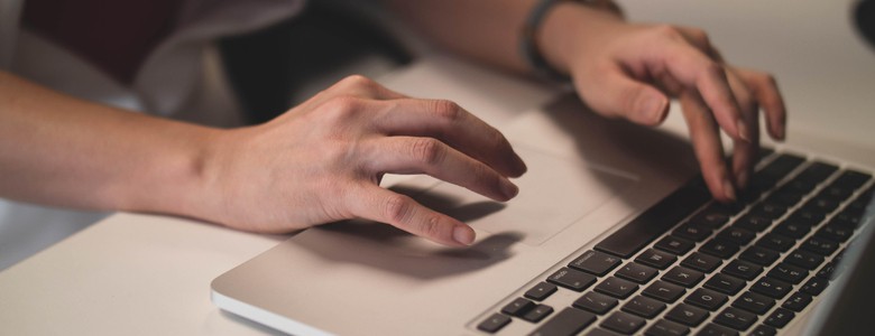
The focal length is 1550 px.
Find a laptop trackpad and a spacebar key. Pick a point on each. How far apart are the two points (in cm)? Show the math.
Laptop trackpad: at (534, 199), depth ≈ 83.5 cm
Spacebar key: at (654, 222), depth ≈ 81.5 cm
Difference across the image ≈ 6.3 cm
Depth difference = 83.5 - 81.5 = 2.0 cm
Straight-line distance = √(difference across the image² + depth difference²) = √(6.3² + 2.0²) = 6.6 cm
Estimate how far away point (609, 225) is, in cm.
81.1
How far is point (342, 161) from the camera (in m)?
0.789
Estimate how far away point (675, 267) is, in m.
0.768
